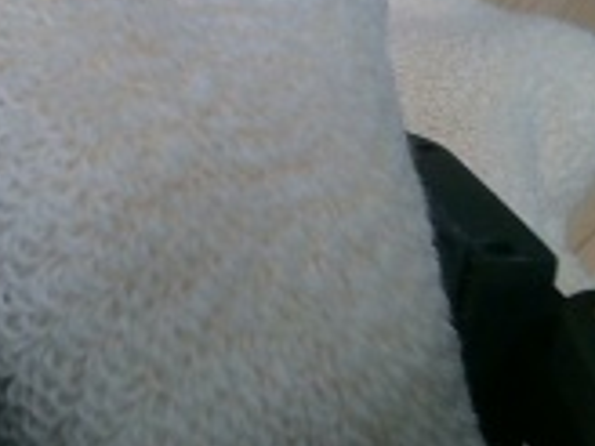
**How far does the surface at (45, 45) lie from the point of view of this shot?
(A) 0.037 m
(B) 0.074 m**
B

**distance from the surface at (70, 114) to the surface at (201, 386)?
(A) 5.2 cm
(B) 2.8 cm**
B

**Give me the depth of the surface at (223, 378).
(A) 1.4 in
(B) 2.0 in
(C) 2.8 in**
C

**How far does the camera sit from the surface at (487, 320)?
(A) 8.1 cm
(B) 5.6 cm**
A

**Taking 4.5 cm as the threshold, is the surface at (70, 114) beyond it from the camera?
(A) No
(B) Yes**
B

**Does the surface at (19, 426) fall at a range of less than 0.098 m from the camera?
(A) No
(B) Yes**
B

